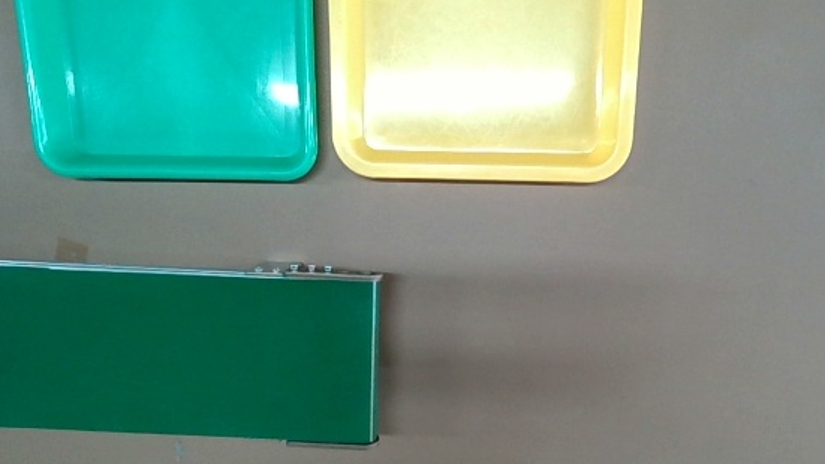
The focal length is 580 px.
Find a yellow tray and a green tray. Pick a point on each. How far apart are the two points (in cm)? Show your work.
Yellow tray: pixel (484, 47), depth ≈ 51.6 cm
Green tray: pixel (168, 39), depth ≈ 51.5 cm
Offset across the image ≈ 28.4 cm
Depth offset = 51.6 - 51.5 = 0.1 cm
Straight-line distance = √(offset across the image² + depth offset²) = √(28.4² + 0.1²) = 28.4 cm
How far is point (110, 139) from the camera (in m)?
0.53
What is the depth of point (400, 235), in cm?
55.0
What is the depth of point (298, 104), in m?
0.52
